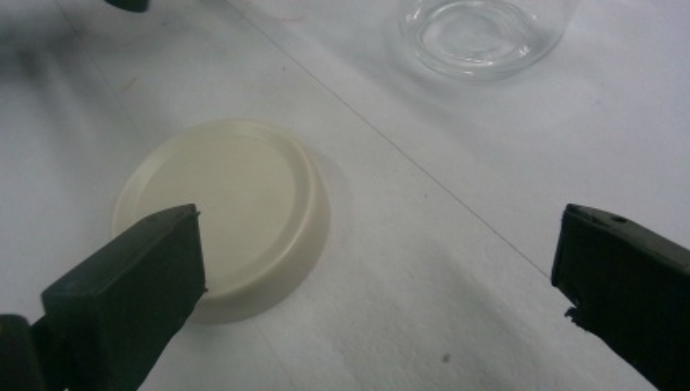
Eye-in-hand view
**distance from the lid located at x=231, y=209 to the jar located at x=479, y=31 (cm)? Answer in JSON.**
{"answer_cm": 16.7}

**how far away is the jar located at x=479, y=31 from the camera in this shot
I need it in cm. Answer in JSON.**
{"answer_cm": 19.8}

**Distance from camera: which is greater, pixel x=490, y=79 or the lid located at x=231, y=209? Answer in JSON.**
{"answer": "pixel x=490, y=79"}

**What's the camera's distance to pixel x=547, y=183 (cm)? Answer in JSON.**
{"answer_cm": 14.5}

